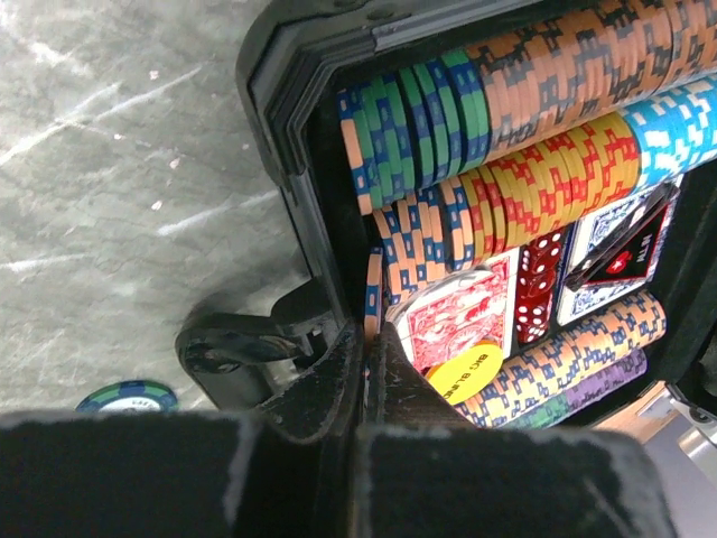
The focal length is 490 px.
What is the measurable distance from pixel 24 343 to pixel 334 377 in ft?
0.45

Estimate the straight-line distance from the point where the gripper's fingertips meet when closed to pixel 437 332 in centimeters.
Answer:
7.3

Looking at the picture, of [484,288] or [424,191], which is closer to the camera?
[424,191]

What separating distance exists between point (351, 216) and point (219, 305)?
0.08 metres

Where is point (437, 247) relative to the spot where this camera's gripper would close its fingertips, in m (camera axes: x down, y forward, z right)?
(-0.026, 0.014, 0.022)

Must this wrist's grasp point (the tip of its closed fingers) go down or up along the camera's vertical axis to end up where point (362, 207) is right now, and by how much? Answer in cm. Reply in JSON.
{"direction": "up", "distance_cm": 3.6}

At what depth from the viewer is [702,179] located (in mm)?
228

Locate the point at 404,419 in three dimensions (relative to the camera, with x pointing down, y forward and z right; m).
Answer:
(0.024, 0.077, 0.008)

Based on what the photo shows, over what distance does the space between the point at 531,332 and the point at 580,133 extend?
5.11 inches

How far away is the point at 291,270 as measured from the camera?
0.663 ft

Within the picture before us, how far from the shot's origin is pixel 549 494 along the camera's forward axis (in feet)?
0.10

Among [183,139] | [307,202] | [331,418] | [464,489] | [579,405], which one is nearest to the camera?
[464,489]

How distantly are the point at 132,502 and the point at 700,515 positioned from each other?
88.3 cm

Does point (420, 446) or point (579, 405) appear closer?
point (420, 446)

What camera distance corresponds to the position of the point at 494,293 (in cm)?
21.4

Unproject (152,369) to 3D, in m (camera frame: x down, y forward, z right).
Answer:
(0.042, 0.206, -0.085)

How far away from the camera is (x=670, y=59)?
14.7cm

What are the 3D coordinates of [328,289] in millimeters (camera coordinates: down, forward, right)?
(6, 150, -9)

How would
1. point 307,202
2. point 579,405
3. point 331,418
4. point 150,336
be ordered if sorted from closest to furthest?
point 331,418
point 307,202
point 150,336
point 579,405

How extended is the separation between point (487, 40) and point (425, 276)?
0.08 m

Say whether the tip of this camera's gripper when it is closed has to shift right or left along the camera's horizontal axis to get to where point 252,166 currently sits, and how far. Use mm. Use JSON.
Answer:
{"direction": "left", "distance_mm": 41}

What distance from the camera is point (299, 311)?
16.0 cm

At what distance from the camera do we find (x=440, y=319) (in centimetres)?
21.1

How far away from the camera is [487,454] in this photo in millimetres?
32

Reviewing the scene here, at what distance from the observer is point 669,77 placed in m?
0.15

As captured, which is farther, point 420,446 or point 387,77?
point 387,77

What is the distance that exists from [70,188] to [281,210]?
6.6 centimetres
